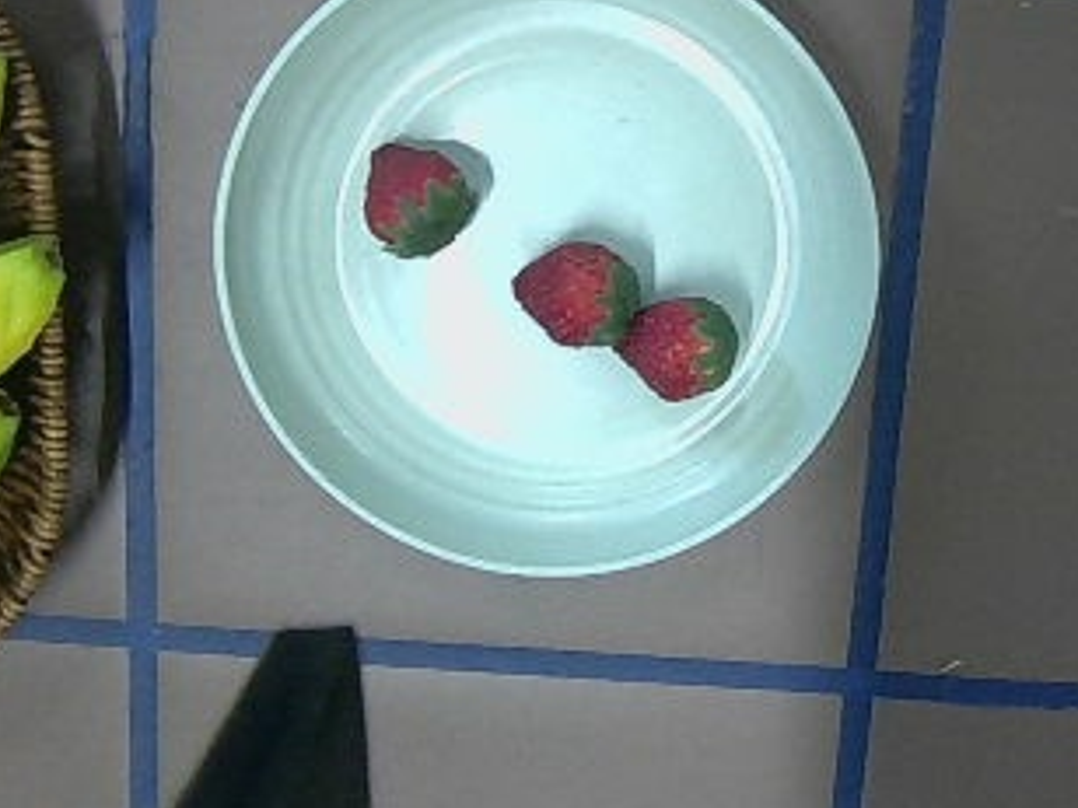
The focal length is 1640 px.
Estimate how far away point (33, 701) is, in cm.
54.8
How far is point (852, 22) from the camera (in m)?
0.489
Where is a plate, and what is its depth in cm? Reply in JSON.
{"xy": [323, 404], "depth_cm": 50.3}
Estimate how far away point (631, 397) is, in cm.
51.2
